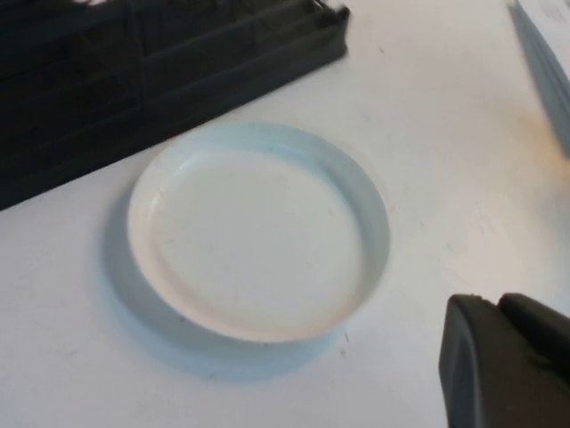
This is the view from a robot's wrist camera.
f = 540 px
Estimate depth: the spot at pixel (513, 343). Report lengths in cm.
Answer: About 9.0 cm
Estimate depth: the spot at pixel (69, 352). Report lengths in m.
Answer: About 0.339 m
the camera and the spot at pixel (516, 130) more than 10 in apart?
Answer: Yep
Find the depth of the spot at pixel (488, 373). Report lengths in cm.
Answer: About 8.1 cm
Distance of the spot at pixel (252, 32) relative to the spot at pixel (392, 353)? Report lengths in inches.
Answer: About 11.9 in
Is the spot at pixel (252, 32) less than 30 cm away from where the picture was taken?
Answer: Nope
